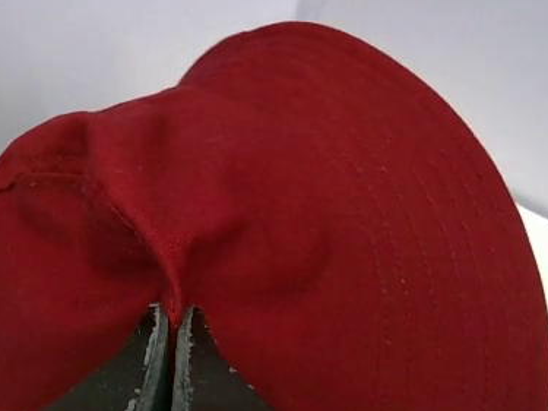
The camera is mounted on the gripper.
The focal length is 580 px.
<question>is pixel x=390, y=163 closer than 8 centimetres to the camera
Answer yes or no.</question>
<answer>no</answer>
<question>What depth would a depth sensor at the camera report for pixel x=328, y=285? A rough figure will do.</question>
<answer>That's 17 centimetres.</answer>
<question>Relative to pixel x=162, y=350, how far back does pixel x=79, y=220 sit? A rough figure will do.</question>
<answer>About 4 centimetres.</answer>
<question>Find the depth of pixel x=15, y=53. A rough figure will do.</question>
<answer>35 centimetres.</answer>
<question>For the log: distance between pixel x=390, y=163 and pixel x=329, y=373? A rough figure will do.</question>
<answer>Approximately 7 centimetres.</answer>
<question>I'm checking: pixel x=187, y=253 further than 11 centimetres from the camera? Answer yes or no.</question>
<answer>yes</answer>
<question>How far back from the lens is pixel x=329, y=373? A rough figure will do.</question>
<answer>16 centimetres or so.</answer>
